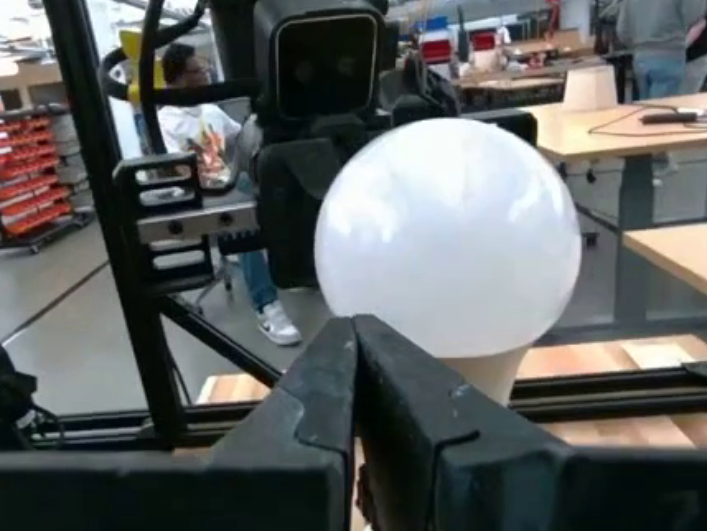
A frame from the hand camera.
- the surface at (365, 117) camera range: 23.4 centimetres.
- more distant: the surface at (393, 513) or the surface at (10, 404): The surface at (10, 404).
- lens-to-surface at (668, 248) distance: 99.3 centimetres.
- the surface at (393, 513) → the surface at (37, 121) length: 484.1 centimetres.
